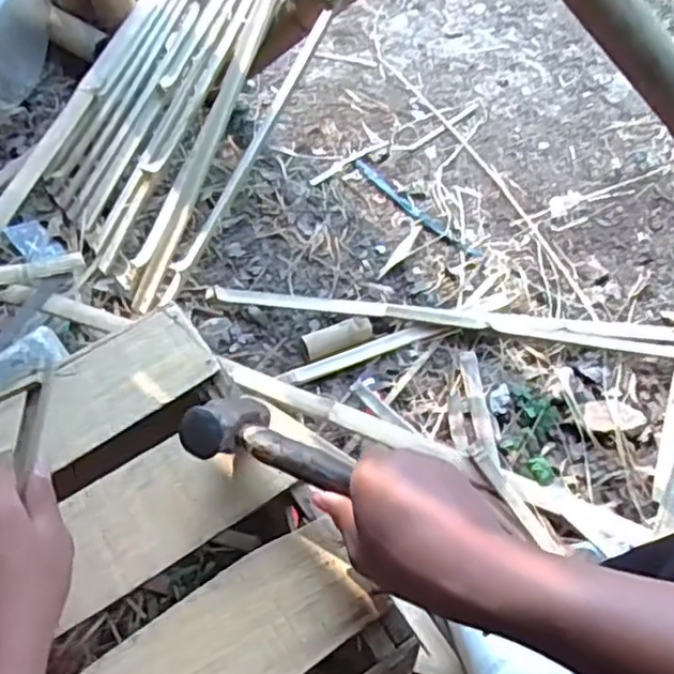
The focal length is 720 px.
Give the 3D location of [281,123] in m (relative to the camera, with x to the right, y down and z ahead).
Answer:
(-0.097, -0.378, 1.270)

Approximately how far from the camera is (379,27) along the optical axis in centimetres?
142.9

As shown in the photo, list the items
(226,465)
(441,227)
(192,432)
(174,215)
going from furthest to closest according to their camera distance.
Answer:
(441,227), (174,215), (226,465), (192,432)

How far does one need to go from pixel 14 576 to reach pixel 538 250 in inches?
35.32

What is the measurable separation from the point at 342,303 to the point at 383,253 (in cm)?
12.1

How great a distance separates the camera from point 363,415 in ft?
3.056

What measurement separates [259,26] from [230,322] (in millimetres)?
399

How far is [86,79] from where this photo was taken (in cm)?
118.0

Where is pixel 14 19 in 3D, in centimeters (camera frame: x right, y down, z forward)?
(-57.3, -56.4, 127.6)

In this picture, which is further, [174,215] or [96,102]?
[96,102]

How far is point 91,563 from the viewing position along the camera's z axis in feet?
1.736

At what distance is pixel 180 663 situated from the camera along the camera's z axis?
491 mm

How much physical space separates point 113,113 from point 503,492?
83.9cm

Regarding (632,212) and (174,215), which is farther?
(632,212)

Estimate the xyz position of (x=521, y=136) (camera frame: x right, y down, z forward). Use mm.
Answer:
(324, -352, 1259)

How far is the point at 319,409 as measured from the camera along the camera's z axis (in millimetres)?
933

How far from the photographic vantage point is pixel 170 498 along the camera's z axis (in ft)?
1.830

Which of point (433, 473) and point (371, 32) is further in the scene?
point (371, 32)

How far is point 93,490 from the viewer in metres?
0.561

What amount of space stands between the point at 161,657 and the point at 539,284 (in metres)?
0.772

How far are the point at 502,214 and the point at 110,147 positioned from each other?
63.3 cm

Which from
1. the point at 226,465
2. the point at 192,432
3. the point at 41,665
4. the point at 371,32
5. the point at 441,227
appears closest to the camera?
the point at 41,665

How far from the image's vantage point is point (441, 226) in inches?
44.86
